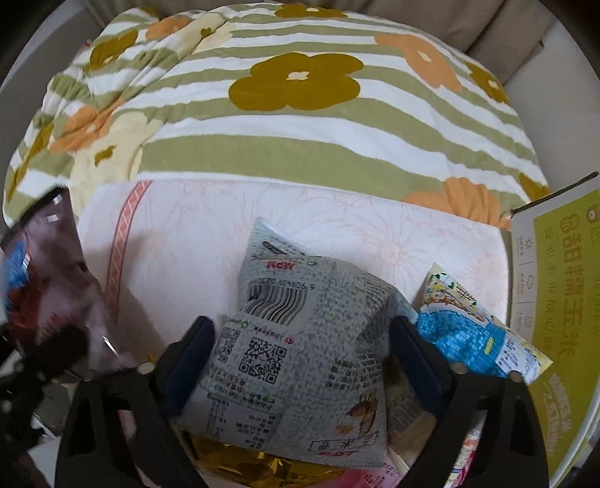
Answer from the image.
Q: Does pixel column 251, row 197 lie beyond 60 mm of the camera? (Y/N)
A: Y.
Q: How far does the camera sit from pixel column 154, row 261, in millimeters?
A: Close to 140 mm.
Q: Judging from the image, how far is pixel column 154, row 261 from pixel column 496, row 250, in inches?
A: 11.4 in or so.
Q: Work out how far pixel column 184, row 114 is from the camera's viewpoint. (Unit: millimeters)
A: It's about 356 mm away.
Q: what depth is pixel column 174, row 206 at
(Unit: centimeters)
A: 14.9 cm from the camera.
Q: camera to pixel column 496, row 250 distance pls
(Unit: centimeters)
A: Estimated at 15.6 cm.
